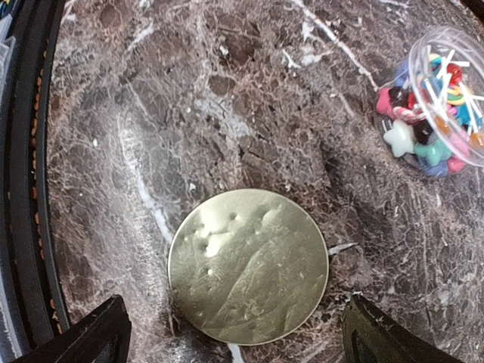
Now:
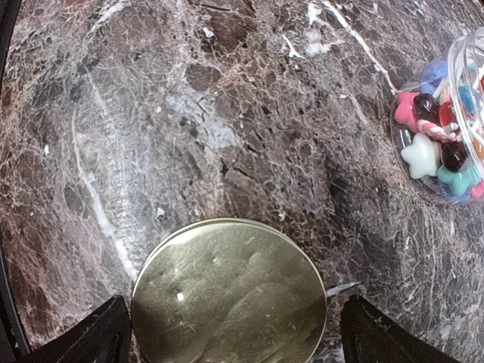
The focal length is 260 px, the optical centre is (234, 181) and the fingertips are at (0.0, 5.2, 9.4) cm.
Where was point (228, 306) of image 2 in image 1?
[248, 257]
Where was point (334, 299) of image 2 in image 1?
[335, 257]
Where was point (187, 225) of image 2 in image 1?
[214, 196]
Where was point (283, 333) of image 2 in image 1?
[293, 281]
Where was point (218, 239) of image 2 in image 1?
[238, 202]
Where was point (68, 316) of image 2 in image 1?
[109, 280]
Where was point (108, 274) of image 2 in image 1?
[148, 239]
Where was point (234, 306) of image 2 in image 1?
[252, 257]
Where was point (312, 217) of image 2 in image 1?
[312, 188]
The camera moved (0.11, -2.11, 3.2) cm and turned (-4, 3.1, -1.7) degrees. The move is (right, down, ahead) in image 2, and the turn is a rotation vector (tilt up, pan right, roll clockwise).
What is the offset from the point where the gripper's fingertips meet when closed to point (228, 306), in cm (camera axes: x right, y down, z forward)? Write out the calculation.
Same point in image 1: (248, 257)
Lens distortion: too large to triangulate
Depth ≈ 9.2 cm
Right of the camera ≈ -0.2 cm
Down from the camera ≈ 4.8 cm
From the fingertips = (right, down, depth) - fingertips = (-0.2, 4.8, 9.2) - (0.0, 5.2, 9.4) = (-0.2, -0.4, -0.2) cm
Is that point where the fingertips would close? yes
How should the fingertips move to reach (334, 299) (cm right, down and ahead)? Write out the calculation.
Same point in image 1: (335, 257)
Lens distortion: too large to triangulate
Depth ≈ 10.8 cm
Right of the camera ≈ 4.7 cm
Down from the camera ≈ 5.6 cm
From the fingertips = (right, down, depth) - fingertips = (4.7, 5.6, 10.8) - (0.0, 5.2, 9.4) = (4.7, 0.4, 1.4) cm
Is that point where the fingertips would close? maybe
